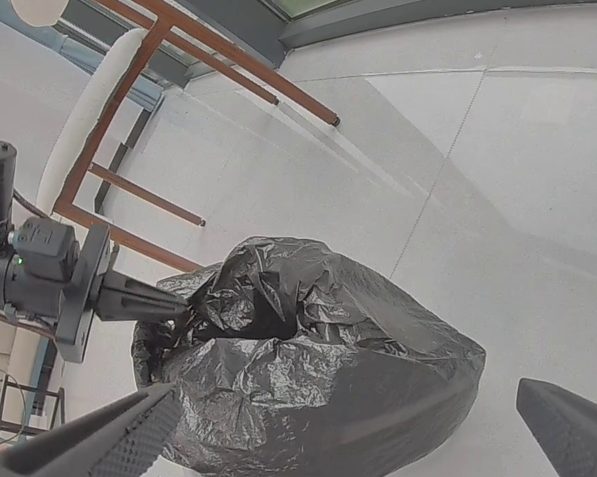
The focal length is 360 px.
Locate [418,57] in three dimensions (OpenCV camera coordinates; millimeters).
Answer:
(219, -338, 593)

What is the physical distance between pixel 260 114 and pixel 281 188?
0.37 metres

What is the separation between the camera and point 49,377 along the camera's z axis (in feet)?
9.02

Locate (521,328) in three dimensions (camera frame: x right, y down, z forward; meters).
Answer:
(0.236, 0.100, 0.332)

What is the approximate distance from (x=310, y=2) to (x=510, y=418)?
1.05 meters

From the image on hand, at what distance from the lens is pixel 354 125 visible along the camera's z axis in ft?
2.20

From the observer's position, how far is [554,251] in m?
0.33

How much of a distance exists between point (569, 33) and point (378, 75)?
1.227 feet

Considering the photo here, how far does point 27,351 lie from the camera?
2589 millimetres

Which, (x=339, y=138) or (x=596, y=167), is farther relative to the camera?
(x=339, y=138)

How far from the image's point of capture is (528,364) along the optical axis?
0.31m

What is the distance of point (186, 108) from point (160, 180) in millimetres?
456

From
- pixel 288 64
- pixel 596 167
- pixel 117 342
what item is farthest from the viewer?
pixel 117 342

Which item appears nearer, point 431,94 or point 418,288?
point 418,288

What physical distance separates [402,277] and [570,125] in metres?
0.30

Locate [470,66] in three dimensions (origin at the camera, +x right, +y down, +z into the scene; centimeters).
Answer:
(27.1, -27.6, 49.2)

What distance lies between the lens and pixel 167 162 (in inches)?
67.63

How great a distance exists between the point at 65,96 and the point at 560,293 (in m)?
3.25

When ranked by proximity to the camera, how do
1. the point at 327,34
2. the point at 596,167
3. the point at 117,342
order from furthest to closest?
the point at 117,342 > the point at 327,34 > the point at 596,167

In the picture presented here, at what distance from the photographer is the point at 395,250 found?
500 mm

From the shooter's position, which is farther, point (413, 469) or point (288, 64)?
point (288, 64)

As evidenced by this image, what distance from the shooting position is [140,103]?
271.3 cm

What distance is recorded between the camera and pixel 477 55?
1.601ft
